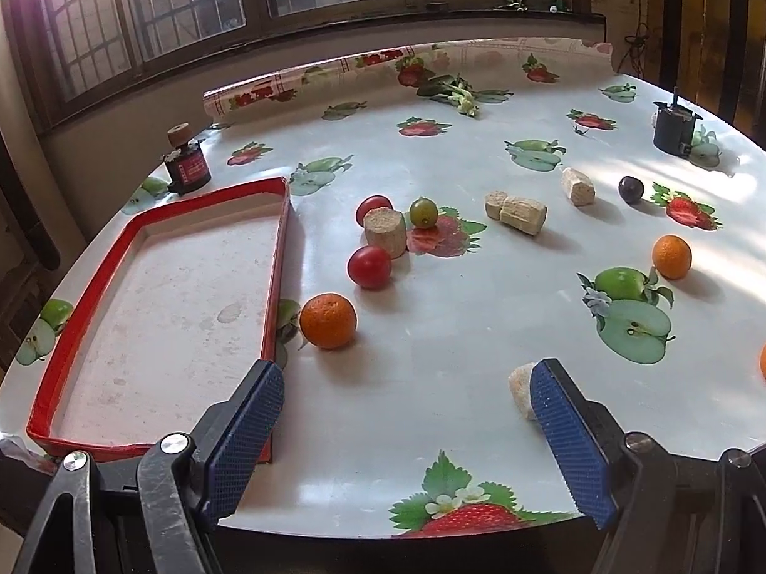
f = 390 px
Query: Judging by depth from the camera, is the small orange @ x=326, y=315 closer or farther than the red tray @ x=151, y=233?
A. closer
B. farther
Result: A.
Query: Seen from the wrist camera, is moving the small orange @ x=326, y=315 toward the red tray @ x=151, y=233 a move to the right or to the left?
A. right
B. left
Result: B.
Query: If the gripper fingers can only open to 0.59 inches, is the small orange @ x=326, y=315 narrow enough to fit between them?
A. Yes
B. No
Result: B.
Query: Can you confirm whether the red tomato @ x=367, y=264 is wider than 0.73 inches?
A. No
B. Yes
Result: B.
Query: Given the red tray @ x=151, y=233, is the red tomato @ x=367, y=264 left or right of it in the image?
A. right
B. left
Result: A.
